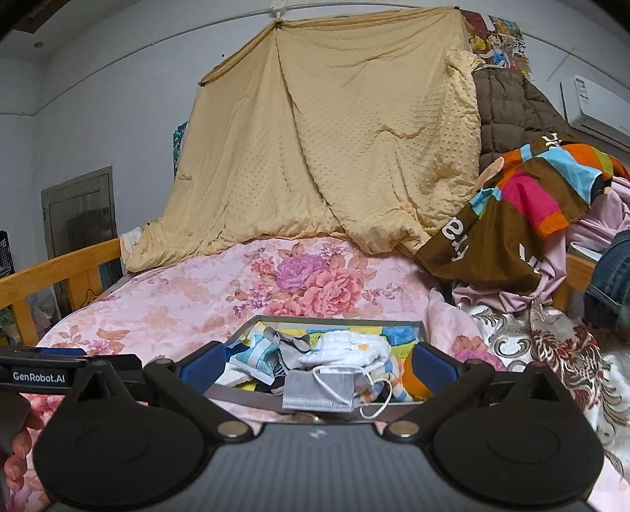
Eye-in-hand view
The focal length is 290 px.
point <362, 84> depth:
38.5 in.
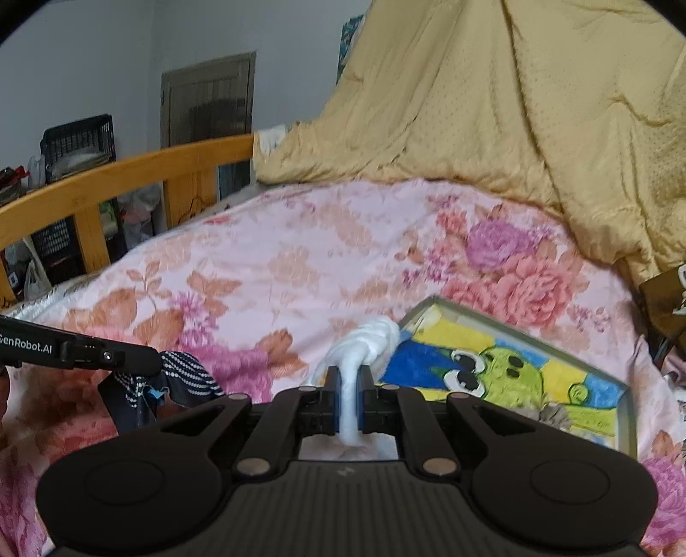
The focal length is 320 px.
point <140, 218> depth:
69.2 in.
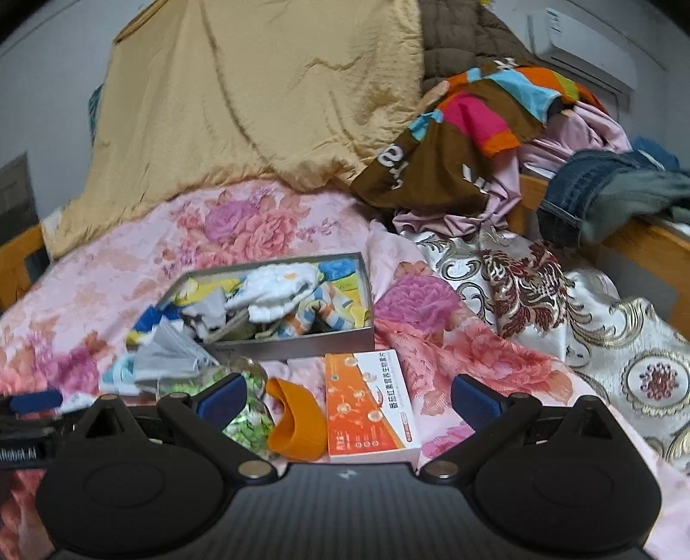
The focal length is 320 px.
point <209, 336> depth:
14.0 in.
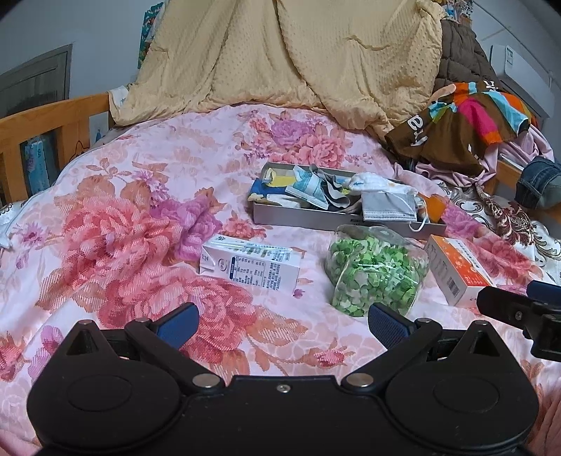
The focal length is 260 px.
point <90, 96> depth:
17.2 in.
